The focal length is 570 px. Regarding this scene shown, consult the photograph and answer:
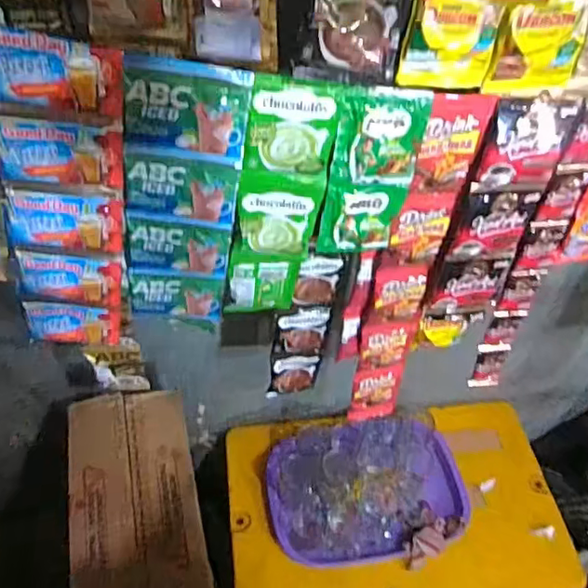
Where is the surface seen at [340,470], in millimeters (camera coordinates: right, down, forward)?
(100, 374, 1212)

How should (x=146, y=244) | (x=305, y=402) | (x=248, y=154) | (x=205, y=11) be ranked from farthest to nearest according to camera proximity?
(x=305, y=402) > (x=146, y=244) > (x=248, y=154) > (x=205, y=11)

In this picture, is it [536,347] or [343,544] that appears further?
[536,347]

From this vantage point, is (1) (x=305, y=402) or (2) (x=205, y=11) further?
(1) (x=305, y=402)

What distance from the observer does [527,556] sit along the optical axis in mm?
1174

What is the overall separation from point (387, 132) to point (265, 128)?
0.12 metres

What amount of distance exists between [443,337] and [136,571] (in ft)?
1.90

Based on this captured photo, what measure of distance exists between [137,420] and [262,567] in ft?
1.37

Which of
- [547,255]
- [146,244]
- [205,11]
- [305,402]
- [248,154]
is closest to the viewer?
[205,11]

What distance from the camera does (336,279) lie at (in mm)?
793

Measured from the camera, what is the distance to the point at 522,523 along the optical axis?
1.20m

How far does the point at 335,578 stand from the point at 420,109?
940 mm

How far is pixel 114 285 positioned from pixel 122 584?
44.9 cm

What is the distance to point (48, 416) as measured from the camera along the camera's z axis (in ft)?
3.78

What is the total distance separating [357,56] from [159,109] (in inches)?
7.49

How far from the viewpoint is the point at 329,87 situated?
1.781 feet

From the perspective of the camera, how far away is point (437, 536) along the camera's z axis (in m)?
1.14

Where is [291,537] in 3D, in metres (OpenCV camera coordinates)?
(-0.005, 0.496, 1.165)

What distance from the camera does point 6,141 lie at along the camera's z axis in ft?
1.78

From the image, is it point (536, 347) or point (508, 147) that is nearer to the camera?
point (508, 147)

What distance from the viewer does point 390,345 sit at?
0.88 meters

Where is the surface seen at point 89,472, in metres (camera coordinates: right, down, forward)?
(-0.332, 0.289, 0.928)

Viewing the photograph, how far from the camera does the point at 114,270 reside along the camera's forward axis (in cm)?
68.3
